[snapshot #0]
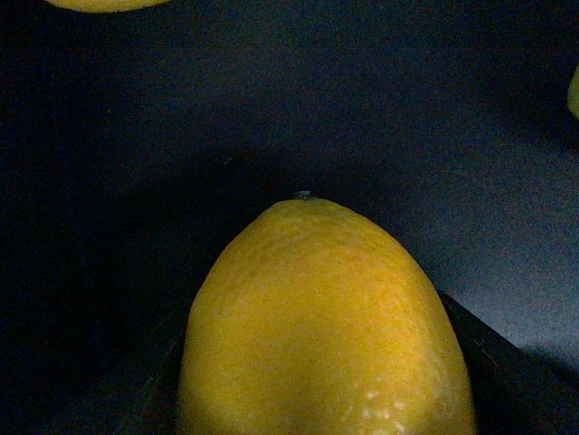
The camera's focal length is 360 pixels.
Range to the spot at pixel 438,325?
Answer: around 7.1 cm
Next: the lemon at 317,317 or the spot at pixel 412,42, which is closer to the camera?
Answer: the lemon at 317,317
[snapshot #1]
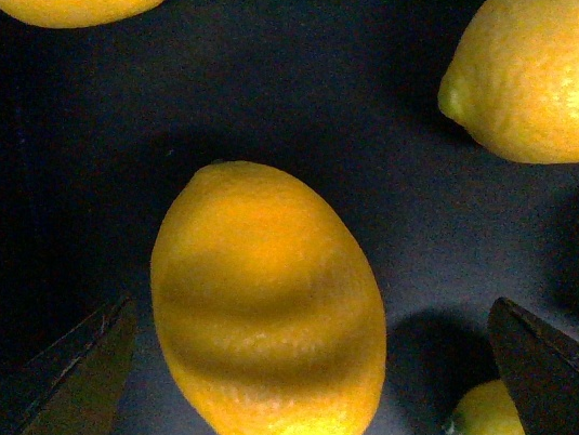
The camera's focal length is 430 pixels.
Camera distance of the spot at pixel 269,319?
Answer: around 9.9 cm
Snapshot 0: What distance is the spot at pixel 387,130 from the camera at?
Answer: around 11.9 cm
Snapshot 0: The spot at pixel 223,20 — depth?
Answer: around 12.6 cm
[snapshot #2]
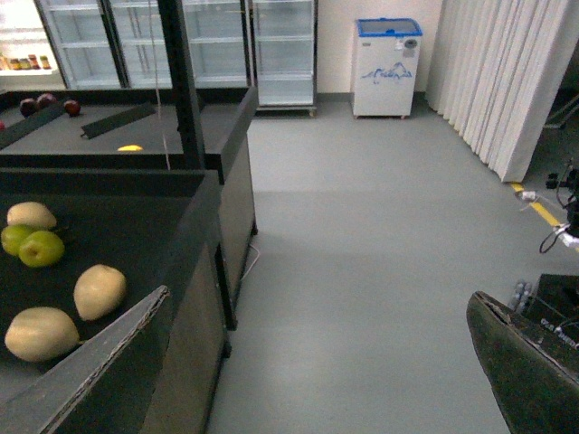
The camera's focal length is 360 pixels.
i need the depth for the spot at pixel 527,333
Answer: around 7.9 cm
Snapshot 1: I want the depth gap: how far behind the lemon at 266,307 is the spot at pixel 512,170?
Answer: around 5.4 cm
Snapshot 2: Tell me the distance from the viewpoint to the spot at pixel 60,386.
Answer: around 6.5 cm
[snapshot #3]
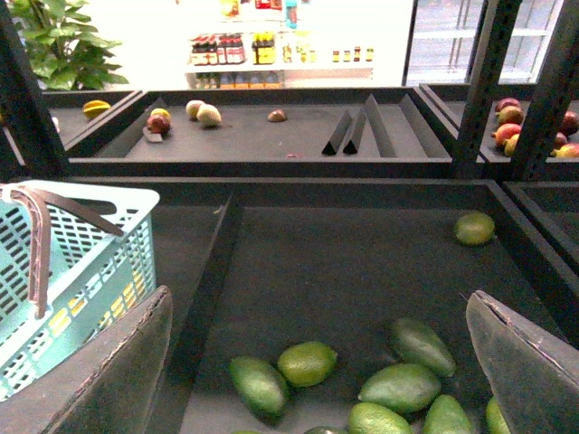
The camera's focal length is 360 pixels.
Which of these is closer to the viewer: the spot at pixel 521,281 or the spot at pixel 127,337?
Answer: the spot at pixel 127,337
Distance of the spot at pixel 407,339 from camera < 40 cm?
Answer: no
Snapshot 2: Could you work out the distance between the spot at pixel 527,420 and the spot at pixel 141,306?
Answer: around 9.1 cm
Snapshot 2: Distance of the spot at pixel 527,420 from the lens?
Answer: around 7.8 cm
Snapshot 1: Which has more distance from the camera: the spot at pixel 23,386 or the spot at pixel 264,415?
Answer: the spot at pixel 264,415
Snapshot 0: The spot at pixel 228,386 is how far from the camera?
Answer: around 6.3 cm
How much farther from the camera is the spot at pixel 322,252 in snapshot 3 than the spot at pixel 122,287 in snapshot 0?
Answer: 63.7 cm
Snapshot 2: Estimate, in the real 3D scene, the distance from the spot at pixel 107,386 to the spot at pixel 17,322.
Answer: around 62.0 cm
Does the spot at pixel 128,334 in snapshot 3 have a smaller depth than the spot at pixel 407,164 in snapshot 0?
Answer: yes
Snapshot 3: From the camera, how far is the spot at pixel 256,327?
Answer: around 59.7 cm
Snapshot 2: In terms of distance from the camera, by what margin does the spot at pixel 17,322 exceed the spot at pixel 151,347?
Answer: around 45.8 cm
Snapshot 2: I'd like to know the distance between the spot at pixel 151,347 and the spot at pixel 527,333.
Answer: around 8.6 cm
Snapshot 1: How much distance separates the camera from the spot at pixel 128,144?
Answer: around 15.9 cm
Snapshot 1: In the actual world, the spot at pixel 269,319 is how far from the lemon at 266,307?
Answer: around 0.3 cm
